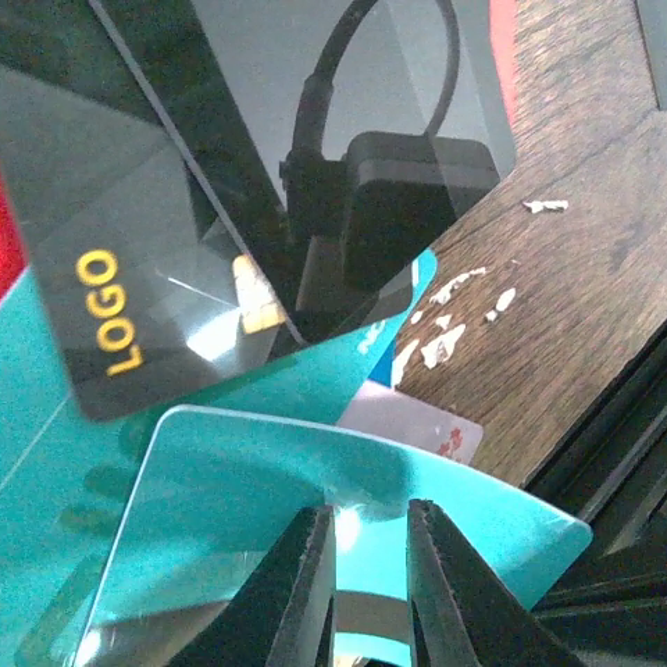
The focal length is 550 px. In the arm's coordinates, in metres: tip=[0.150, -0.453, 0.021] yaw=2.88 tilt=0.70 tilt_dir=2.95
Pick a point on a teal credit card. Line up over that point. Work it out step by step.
Teal credit card: pixel (27, 480)
Where the gripper would land: (354, 522)
Offset right in the image: about -0.045 m
Offset up in the image: about 0.027 m
Image right, in the arm's axes = (cos(yaw), sin(yaw)) = (cos(2.88), sin(2.88)) = (-0.966, 0.259)
Image up, in the arm's axes = (-sin(yaw), cos(yaw)) = (-0.259, -0.966)
Move = offset right * image right + offset up * image up = -0.045 * (-0.966, 0.259) + 0.027 * (-0.259, -0.966) = (0.036, -0.038) m
Goal = tip + move = (0.150, -0.453) + (0.036, -0.038) = (0.186, -0.491) m
Distance to move = sqrt(0.036^2 + (-0.038)^2) = 0.052 m
Already lined up (within 0.02 m)? 0.052 >= 0.02, so no
